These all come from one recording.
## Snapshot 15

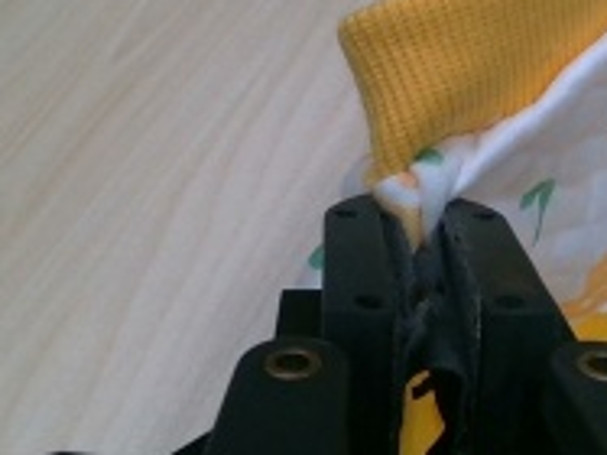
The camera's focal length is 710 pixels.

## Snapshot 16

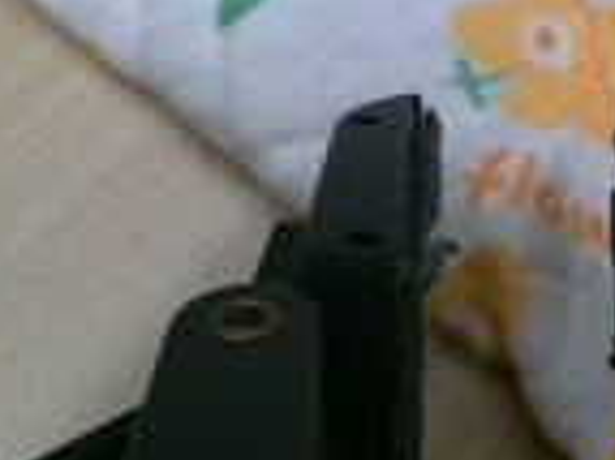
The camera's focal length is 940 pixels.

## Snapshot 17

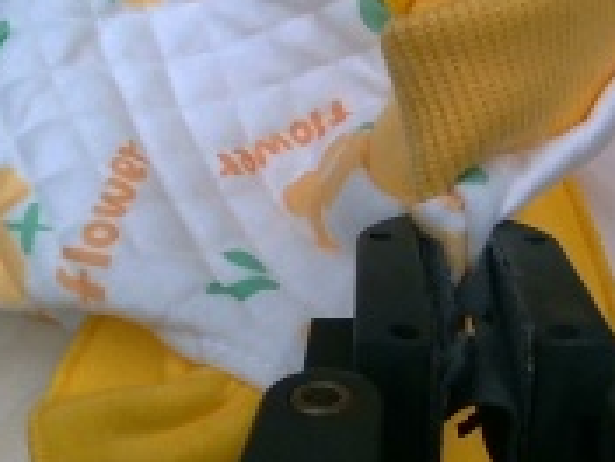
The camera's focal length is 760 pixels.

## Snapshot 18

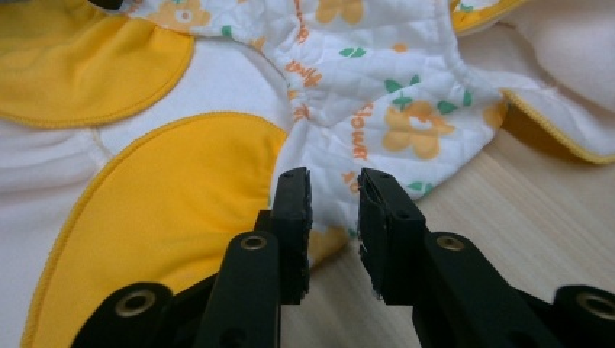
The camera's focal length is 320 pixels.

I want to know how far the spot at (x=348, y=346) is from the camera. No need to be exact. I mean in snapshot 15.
~8 centimeters
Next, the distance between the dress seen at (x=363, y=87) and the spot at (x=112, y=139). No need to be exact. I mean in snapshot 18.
~11 centimeters
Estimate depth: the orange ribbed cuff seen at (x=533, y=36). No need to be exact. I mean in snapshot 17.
~9 centimeters
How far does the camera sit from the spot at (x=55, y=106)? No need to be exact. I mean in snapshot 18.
~14 centimeters
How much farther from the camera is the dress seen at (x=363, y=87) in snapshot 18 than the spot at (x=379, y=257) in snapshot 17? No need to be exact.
3 centimeters
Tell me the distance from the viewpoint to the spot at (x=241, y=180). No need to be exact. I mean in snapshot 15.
~24 centimeters
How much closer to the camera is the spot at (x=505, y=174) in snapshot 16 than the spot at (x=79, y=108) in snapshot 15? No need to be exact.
17 centimeters
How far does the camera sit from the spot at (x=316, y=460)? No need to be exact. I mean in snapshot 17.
~6 centimeters
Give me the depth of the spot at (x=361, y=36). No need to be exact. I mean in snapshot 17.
~13 centimeters
